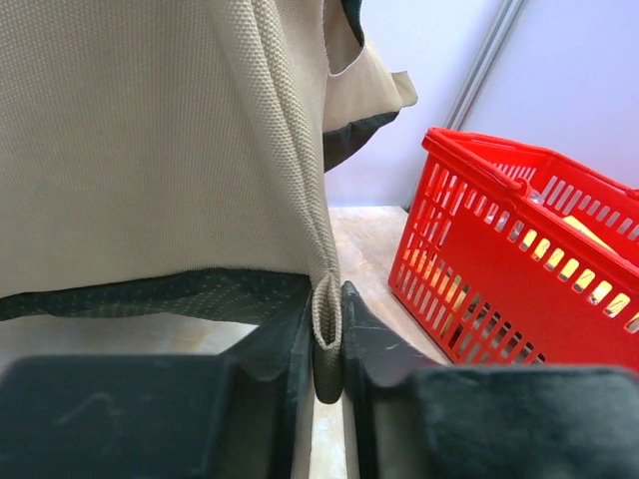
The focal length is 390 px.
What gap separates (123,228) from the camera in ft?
0.513

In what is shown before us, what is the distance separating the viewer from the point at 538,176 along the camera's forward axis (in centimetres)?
65.3

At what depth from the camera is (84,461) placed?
0.029 meters

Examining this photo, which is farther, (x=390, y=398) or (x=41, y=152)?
(x=41, y=152)

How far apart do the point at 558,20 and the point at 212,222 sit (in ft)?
2.524

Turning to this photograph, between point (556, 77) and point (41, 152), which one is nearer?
point (41, 152)

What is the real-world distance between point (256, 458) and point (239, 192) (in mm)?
97

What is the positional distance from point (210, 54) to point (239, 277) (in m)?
0.080

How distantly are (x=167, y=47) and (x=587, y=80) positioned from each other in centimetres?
72.6

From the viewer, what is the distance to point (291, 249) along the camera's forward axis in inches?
5.38

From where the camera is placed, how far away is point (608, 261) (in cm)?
32.2

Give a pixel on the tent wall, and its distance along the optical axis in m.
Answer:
[151,140], 0.136 m

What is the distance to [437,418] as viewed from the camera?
0.031 meters

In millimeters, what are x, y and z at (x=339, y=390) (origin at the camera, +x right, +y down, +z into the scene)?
(4, 44, 114)

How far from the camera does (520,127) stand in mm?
724

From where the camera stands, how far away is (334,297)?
12.0 centimetres

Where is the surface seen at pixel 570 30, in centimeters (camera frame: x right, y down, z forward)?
(41.1, -35.1, 64.5)

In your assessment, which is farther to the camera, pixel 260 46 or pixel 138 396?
pixel 260 46
